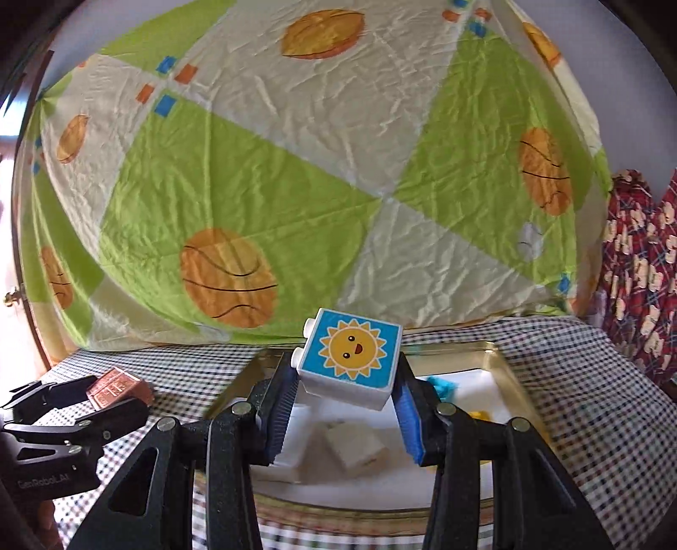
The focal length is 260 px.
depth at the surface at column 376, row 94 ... 28.6 cm
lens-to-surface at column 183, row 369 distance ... 35.7 cm
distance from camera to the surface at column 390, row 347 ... 10.1 cm
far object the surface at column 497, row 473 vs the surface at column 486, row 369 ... the surface at column 486, row 369
